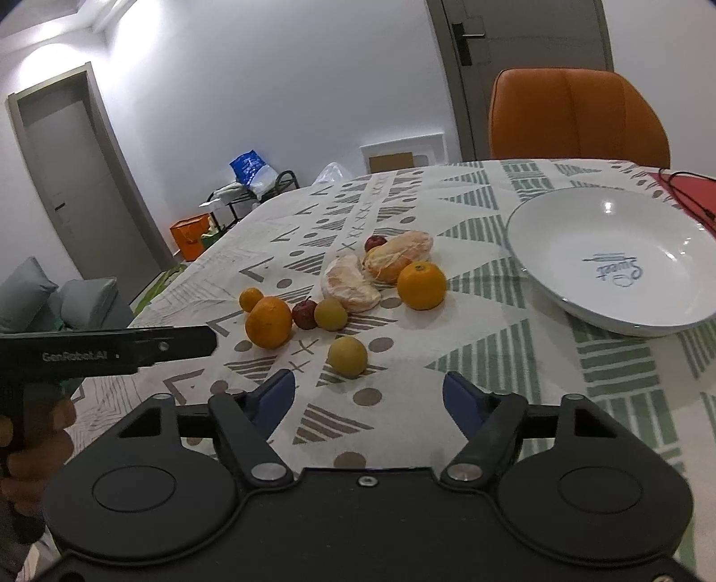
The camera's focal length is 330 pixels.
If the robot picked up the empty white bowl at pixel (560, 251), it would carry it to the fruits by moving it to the left in the frame.
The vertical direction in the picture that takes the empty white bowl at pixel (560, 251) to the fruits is down.
